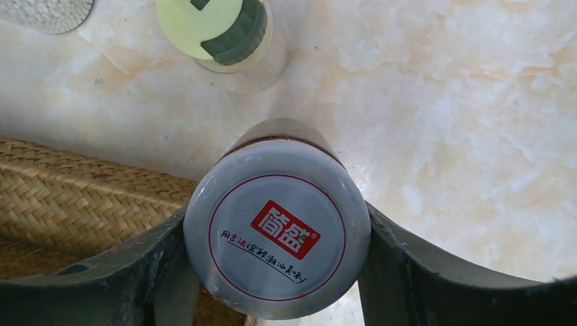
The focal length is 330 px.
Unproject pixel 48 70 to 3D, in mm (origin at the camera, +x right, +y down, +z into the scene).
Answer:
(-183, -70, 250)

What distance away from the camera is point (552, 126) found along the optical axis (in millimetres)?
251

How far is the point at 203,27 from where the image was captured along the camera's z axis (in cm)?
14.1

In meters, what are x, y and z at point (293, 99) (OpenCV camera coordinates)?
(0.004, -0.048, 0.251)

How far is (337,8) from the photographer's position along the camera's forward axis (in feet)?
0.790

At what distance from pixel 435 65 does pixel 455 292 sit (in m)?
0.226

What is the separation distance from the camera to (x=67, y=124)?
256 mm

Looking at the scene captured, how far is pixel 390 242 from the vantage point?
95 mm

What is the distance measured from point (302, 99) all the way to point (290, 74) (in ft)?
0.068

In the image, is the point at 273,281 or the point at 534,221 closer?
the point at 273,281

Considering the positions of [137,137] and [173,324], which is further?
[137,137]

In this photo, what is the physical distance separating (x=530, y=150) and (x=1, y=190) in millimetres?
418

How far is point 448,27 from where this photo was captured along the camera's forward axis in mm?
242

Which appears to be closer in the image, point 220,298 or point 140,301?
point 140,301

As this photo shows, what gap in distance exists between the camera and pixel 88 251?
0.270 metres

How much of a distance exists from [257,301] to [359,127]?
17.3cm

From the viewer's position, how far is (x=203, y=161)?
0.850 ft
